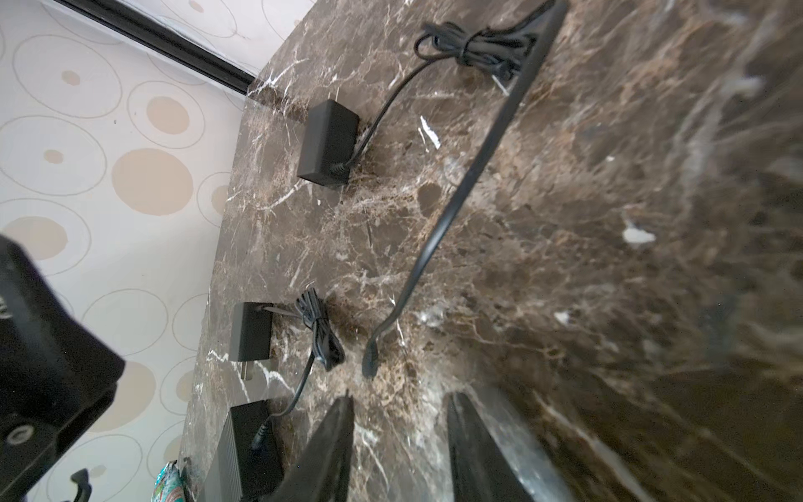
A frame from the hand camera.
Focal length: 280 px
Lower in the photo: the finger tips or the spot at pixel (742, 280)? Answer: the finger tips
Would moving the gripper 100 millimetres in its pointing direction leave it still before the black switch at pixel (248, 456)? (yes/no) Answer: no
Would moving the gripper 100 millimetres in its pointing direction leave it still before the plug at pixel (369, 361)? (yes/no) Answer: no
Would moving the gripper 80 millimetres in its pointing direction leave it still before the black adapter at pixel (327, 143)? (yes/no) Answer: yes
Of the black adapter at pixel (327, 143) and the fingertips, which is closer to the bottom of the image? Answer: the fingertips
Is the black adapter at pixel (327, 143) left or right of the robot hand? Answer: left
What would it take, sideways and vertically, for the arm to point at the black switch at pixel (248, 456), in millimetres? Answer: left 112 millimetres and down 135 millimetres
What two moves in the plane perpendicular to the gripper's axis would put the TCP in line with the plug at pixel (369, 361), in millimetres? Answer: left 16 millimetres and down 33 millimetres
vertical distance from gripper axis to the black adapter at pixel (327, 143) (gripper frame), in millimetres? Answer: up 61 millimetres
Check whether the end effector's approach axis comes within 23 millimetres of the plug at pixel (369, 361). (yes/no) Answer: no
